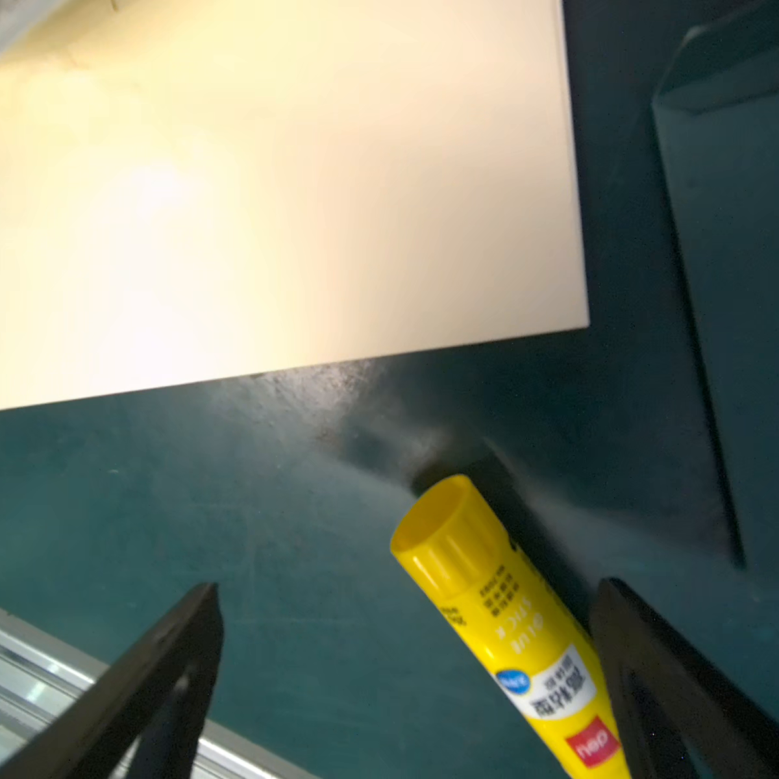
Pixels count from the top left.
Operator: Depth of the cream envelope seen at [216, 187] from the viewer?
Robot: 11 cm
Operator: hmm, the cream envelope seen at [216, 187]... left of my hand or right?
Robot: left
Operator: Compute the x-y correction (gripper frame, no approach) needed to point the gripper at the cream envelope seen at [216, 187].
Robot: 5 cm left / 8 cm up
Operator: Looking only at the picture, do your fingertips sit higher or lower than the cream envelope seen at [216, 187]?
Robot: lower
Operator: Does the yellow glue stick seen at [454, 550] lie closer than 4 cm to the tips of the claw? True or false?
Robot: true
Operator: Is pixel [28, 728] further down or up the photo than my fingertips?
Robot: down
